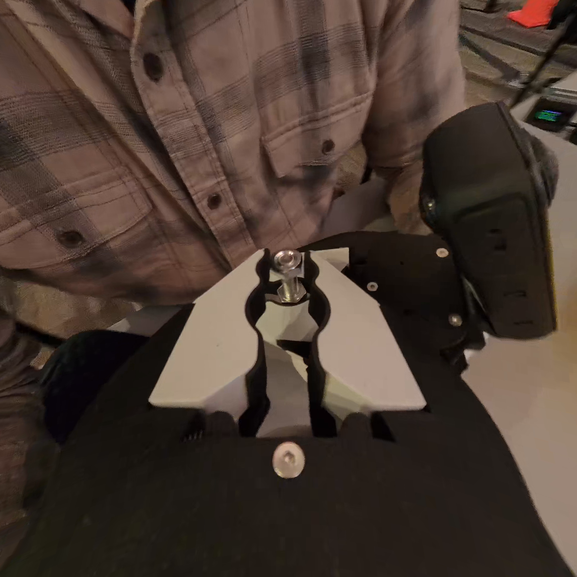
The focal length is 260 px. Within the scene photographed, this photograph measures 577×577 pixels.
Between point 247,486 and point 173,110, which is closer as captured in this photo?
point 247,486

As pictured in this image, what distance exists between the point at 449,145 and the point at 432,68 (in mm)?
248

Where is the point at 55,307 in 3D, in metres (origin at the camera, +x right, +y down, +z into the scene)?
(-1.063, 0.080, 1.201)

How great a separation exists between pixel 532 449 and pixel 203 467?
346mm

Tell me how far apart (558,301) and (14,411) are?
53.9 centimetres

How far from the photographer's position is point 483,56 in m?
2.085

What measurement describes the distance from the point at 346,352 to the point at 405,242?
105 millimetres

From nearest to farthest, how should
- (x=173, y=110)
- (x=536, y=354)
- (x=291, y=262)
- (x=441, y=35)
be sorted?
(x=291, y=262), (x=173, y=110), (x=441, y=35), (x=536, y=354)

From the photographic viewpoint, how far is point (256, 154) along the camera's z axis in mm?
215

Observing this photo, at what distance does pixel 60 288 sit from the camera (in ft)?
0.725

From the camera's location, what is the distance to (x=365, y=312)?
9.2cm

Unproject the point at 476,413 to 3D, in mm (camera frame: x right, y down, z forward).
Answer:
(44, 29, 63)

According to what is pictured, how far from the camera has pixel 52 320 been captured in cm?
117.1

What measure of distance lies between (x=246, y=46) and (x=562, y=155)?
22.98 inches

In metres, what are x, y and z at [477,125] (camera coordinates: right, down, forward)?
(0.053, -0.045, 0.072)

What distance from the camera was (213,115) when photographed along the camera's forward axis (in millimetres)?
178

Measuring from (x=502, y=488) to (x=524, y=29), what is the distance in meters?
3.871

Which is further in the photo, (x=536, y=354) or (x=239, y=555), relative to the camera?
(x=536, y=354)

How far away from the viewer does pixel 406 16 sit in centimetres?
20.5

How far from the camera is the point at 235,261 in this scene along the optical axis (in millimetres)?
271

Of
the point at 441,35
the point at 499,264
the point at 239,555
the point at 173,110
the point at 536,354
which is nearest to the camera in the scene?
the point at 239,555

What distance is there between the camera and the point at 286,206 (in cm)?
27.7
